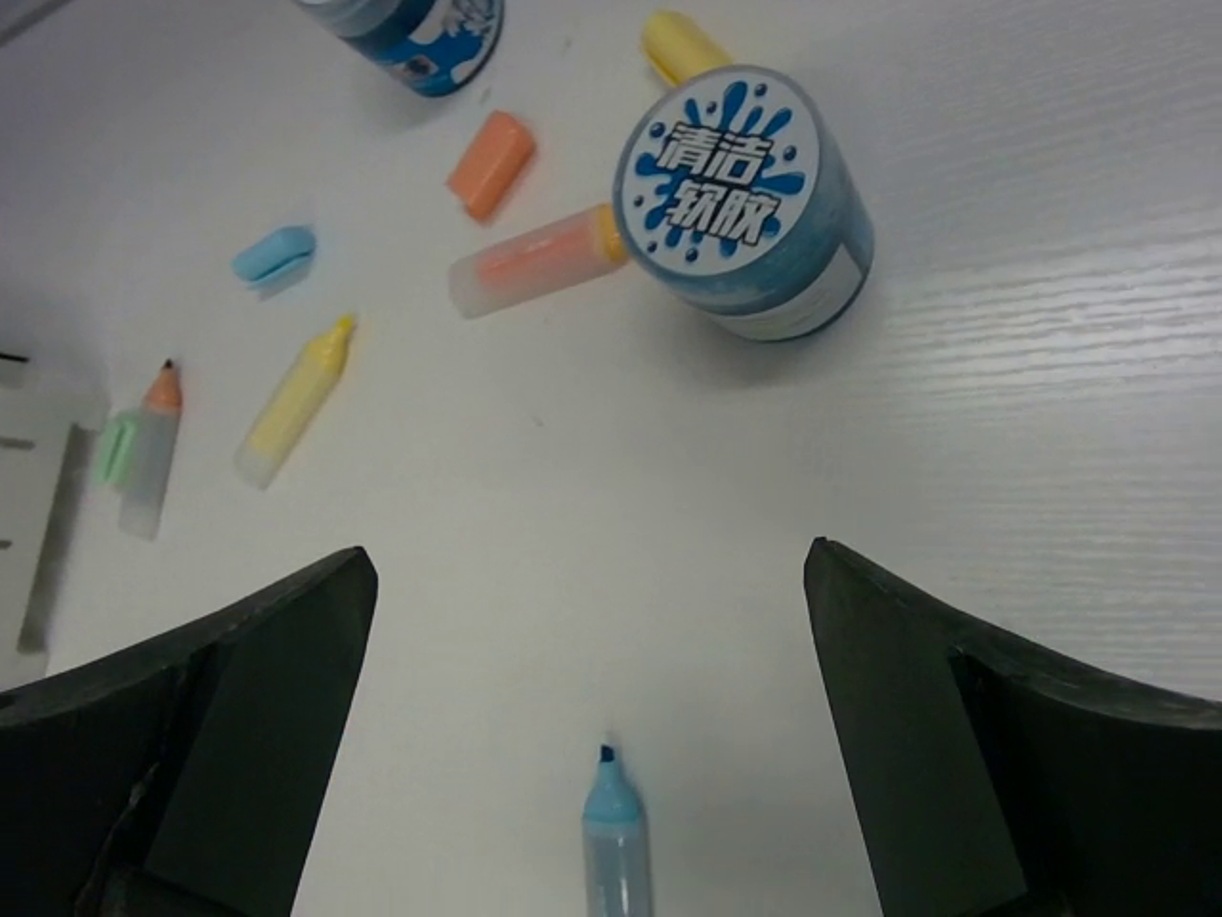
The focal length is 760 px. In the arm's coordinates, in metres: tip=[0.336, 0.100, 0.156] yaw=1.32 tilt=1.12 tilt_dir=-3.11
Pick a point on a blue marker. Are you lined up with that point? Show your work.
Blue marker: pixel (615, 841)
Where the gripper would land if lowered vertically: (783, 573)
Gap right in the picture ≈ -0.063 m
Gap up in the picture ≈ -0.094 m
Picture right, in the arm's axes = (cos(yaw), sin(yaw)) = (cos(1.32), sin(1.32)) = (0.248, 0.969)
Picture up, in the arm's axes = (-sin(yaw), cos(yaw)) = (-0.969, 0.248)
Move = gap right * picture right + gap up * picture up = -0.063 * (0.248, 0.969) + (-0.094) * (-0.969, 0.248) = (0.075, -0.084) m
Target = tip + move = (0.336, 0.100) + (0.075, -0.084) = (0.411, 0.016) m
Distance to move = sqrt(0.075^2 + (-0.084)^2) = 0.113 m
Lined up (within 0.02 m)? 0.113 >= 0.02, so no
